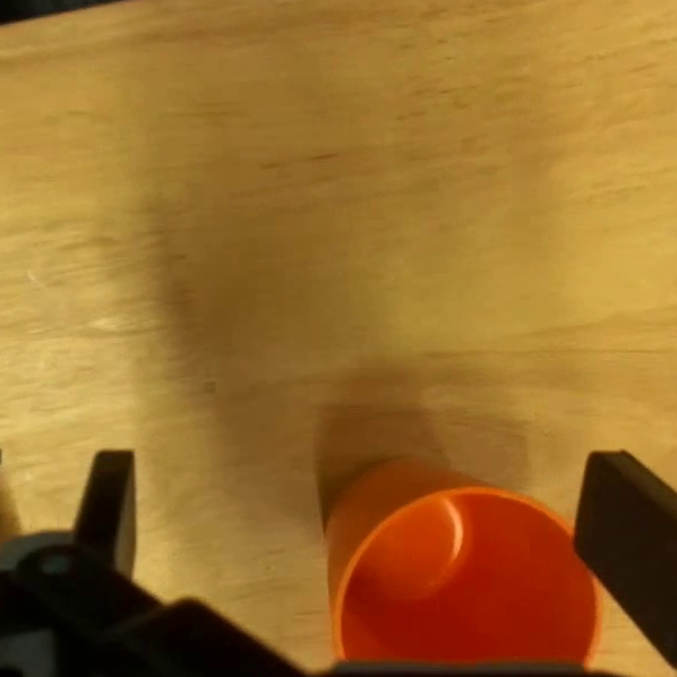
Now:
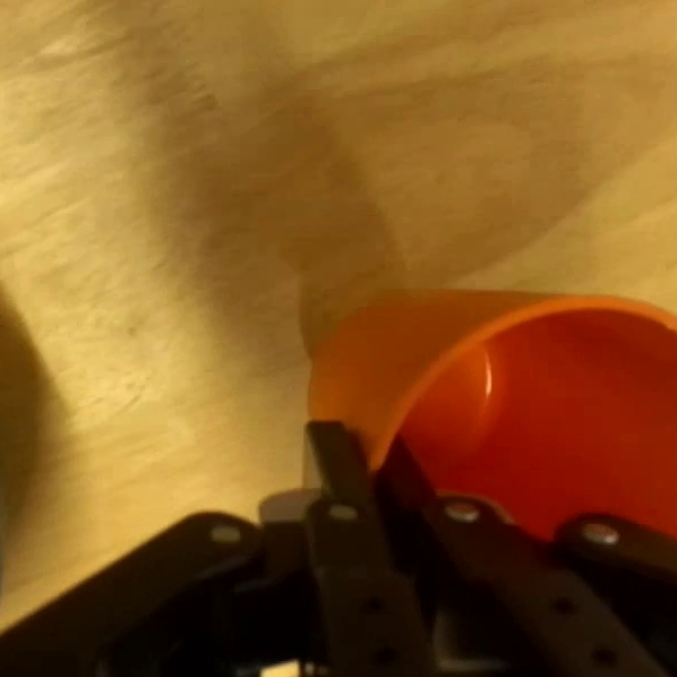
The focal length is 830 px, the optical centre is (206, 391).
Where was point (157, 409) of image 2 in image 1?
hidden
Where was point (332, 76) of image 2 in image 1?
[307, 389]
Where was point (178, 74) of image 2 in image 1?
[191, 362]
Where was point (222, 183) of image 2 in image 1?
[208, 449]
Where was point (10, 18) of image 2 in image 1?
[70, 295]
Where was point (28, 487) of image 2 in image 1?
out of view
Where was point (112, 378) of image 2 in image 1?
hidden
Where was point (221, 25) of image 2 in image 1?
[231, 335]
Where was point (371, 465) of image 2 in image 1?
on the gripper
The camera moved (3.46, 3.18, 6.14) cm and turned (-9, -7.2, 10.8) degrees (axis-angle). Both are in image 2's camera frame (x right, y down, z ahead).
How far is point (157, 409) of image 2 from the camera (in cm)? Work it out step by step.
In image 1: hidden, so can't triangulate
Depth ≈ 27.6 cm
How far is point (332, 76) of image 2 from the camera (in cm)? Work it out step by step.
In image 1: (307, 389)
Lens distortion: small
Corrected for the turn = (307, 389) rotated by (9, 7.2, -10.8) degrees = (402, 227)
Shift in y = 227 − 76 = 151 px
Pixels from centre = 227 − 391 = -164 px
Depth = (focal length × move down − pixels from centre × move ahead) / shift = (830 × 3.18 − (-164) × 6.14) / 151 = (2639.4 − (-1006.96)) / 151 = 3646.36 / 151 = 24.1 cm
